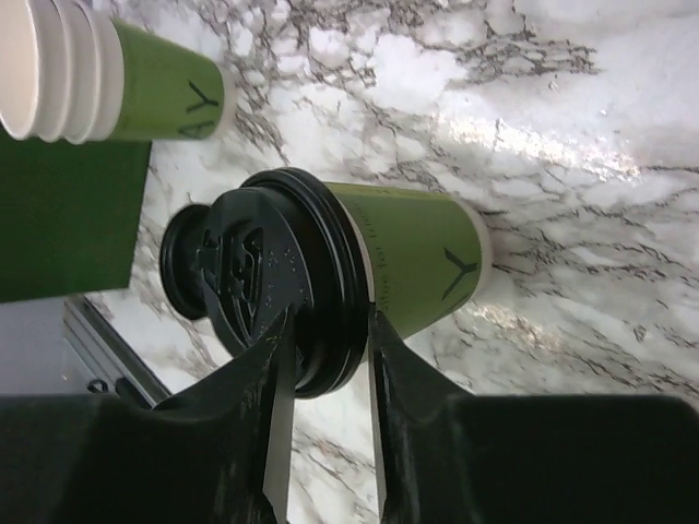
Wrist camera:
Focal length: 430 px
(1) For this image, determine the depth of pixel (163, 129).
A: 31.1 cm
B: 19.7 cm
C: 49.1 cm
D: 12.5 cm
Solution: A
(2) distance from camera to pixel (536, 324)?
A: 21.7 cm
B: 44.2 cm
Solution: A
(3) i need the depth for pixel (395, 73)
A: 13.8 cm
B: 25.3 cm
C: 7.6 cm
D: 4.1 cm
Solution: B
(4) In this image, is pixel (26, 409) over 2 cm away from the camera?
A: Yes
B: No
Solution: A
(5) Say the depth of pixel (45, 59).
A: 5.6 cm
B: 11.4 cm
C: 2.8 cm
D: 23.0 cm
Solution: D
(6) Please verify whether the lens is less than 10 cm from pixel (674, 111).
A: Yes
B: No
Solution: B
